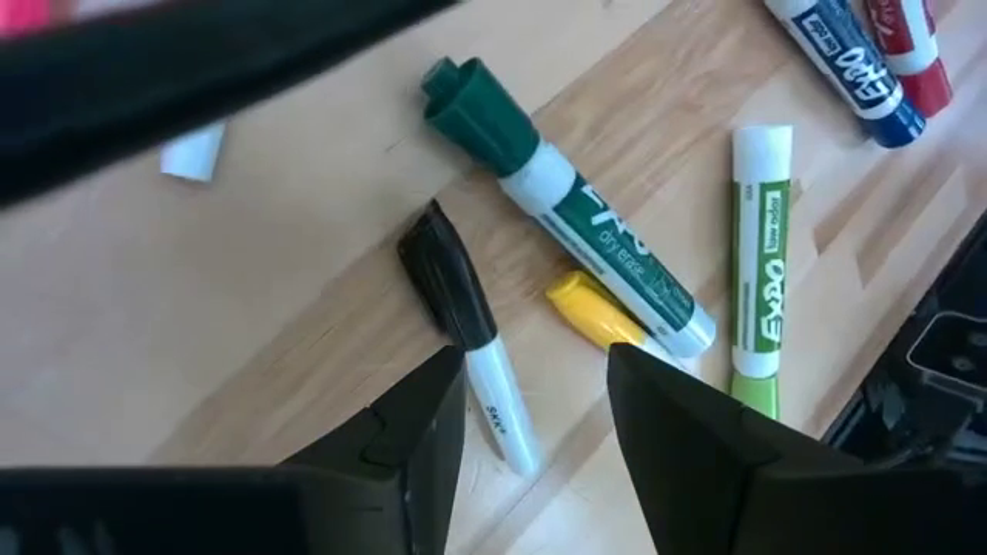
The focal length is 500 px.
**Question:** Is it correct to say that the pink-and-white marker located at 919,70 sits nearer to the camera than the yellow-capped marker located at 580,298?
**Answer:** no

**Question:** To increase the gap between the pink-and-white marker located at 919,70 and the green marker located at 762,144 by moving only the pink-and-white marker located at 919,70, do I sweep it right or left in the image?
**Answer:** right

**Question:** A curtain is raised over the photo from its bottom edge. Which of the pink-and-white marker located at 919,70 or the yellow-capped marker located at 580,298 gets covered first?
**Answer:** the yellow-capped marker

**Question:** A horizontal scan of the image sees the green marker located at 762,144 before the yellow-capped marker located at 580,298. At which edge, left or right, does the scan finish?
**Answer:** left

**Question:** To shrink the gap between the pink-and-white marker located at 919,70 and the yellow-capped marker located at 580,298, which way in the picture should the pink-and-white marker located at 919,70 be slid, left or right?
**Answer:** left

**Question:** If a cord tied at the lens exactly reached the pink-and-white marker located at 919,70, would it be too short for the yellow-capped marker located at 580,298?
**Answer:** no

